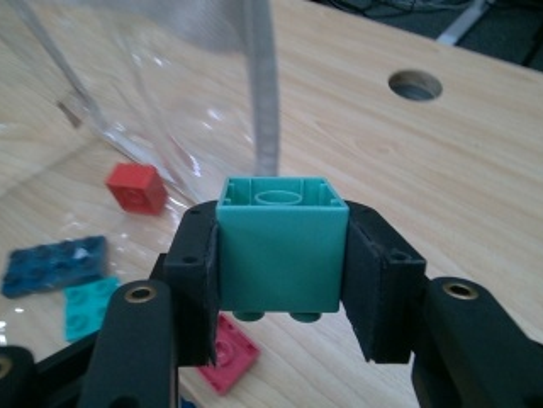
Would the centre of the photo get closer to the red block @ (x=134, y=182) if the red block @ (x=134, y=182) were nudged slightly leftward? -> no
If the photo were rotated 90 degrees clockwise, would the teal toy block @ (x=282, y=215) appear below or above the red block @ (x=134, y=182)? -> below
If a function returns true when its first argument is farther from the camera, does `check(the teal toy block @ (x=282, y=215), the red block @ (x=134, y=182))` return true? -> no
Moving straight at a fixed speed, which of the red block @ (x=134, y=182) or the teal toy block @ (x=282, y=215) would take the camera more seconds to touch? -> the red block
